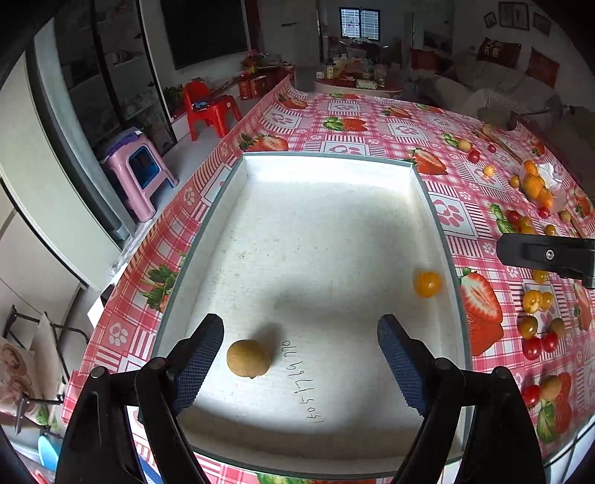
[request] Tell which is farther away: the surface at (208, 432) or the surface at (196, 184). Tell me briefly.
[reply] The surface at (196, 184), I'd say.
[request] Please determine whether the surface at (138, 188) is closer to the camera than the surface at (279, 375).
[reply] no
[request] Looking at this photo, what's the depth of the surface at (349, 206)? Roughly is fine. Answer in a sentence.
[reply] Its depth is about 0.24 m.
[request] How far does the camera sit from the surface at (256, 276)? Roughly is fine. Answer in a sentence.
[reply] Its depth is about 0.19 m.
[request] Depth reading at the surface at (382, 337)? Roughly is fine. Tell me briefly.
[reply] Around 0.10 m.
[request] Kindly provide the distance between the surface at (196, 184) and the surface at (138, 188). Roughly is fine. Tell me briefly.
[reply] Best guess: 1.15 m.
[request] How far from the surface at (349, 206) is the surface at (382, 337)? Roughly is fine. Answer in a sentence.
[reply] They're about 0.16 m apart.
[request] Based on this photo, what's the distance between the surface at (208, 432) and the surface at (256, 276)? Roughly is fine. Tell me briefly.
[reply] Just about 0.13 m.
